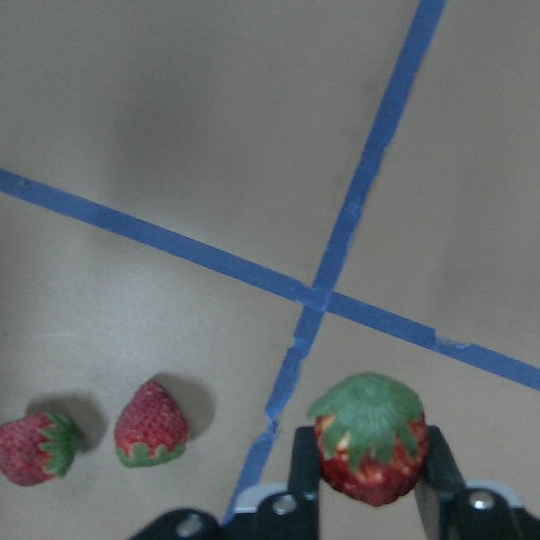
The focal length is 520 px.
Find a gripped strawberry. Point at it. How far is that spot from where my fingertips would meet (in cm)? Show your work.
Where the fingertips would meet: at (367, 459), depth ~ 16.0 cm
Gripped strawberry: at (369, 428), depth ~ 12.5 cm
Ahead = object depth - fingertip depth = 12.5 - 16.0 = -3.5 cm
Right of the fingertips ~ -0.2 cm
Down from the fingertips ~ -2.0 cm
Distance = sqrt(ahead**2 + right**2 + down**2) = sqrt((-3.5)**2 + (-0.2)**2 + (-2.0)**2) = 4.0 cm
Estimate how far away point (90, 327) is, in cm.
23.8
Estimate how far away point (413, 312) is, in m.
0.229
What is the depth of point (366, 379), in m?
0.139
